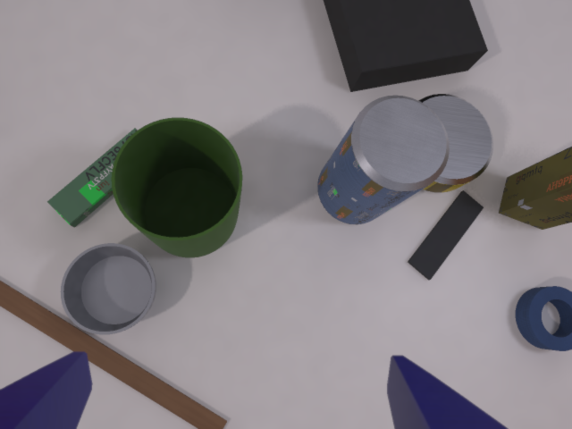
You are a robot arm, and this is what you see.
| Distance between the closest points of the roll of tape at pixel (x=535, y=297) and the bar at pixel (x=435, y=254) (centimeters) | 8 |
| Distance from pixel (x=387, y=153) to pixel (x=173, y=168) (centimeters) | 18 |
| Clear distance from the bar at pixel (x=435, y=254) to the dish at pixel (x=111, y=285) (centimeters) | 21 |
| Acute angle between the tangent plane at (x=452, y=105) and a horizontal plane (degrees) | 0 |
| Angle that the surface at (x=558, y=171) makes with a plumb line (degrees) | 0 |
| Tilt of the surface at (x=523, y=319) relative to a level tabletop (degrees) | 90 |
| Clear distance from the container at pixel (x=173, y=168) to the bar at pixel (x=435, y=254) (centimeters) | 15 |
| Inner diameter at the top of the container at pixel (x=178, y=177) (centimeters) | 8 |
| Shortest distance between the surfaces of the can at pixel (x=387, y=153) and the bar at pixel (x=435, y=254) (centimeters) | 5 |
